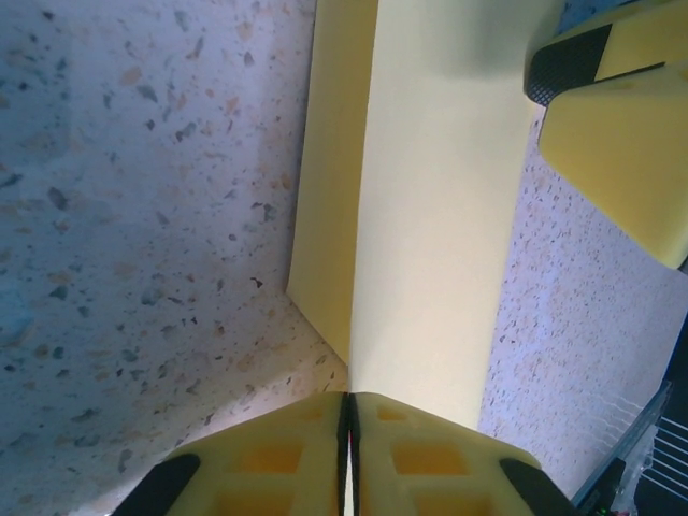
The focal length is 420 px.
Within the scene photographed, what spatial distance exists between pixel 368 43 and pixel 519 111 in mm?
75

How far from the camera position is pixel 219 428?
0.310 ft

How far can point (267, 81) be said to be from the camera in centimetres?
7.8

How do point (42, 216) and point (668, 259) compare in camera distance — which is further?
point (668, 259)

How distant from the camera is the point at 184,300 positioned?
0.08 metres

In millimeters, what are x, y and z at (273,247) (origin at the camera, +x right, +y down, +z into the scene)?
(-15, -2, 90)

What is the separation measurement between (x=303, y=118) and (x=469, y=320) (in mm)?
101

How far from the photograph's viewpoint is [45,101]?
58 mm

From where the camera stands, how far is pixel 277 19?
7.6 cm

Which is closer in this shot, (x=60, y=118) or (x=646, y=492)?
(x=60, y=118)

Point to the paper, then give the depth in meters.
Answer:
[430, 215], 0.119 meters

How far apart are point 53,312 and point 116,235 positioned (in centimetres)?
1.5

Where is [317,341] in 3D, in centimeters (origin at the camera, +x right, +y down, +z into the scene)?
(-0.7, 2.1, 10.7)

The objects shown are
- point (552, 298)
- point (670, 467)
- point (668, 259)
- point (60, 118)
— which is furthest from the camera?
point (670, 467)

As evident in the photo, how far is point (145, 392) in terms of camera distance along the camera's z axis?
80 millimetres

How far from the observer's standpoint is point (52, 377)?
6.9 centimetres

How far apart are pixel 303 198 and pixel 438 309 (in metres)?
0.07

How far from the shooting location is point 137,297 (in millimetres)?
74
